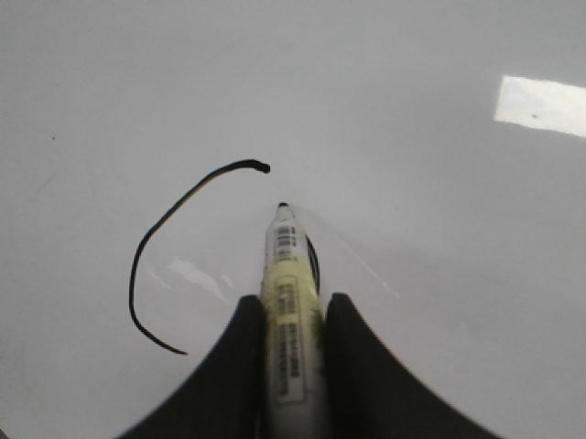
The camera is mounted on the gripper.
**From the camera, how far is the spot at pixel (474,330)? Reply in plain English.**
Approximately 6.5 in.

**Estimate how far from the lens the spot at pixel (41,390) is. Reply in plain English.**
The camera is 8.6 in from the spot at pixel (41,390).

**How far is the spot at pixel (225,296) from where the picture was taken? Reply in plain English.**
It's 7.5 in away.

